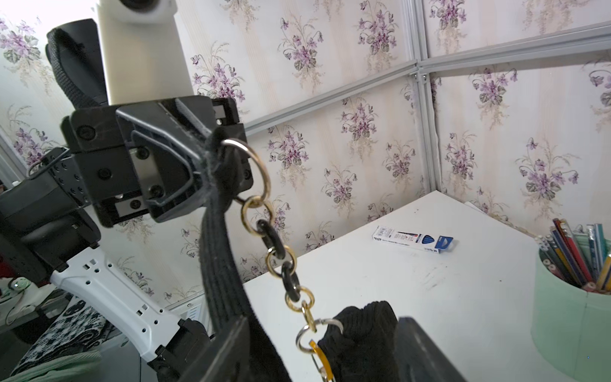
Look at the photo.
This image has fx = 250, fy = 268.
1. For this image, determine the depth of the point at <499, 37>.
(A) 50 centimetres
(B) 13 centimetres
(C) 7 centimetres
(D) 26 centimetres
(A) 50 centimetres
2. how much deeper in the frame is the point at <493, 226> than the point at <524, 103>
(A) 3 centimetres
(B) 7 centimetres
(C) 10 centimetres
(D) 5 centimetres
(C) 10 centimetres
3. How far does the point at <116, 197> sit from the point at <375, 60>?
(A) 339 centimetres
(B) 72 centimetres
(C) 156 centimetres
(B) 72 centimetres
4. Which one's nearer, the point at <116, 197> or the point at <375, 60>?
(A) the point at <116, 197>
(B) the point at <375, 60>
(A) the point at <116, 197>
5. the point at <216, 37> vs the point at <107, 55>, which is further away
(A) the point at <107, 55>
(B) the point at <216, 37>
(B) the point at <216, 37>
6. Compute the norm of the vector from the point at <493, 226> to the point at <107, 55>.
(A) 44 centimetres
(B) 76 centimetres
(B) 76 centimetres
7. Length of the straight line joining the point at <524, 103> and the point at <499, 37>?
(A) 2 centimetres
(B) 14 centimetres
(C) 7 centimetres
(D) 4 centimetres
(B) 14 centimetres
